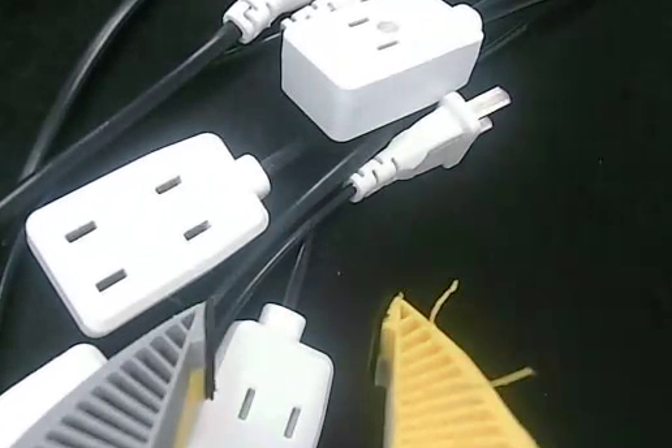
**Question:** Is the small white socket block @ 254,442 sitting left or right of the loose plug in the photo?
[a] left
[b] right
**Answer:** [a] left

**Question:** width of the wider socket @ 150,225 more than 70 millimeters?
[a] Yes
[b] No
**Answer:** [b] No

**Question:** The gripper's maximum opening is 17 millimeters. Is the boxy socket @ 383,50 narrow enough to go between the fingers?
[a] Yes
[b] No
**Answer:** [b] No

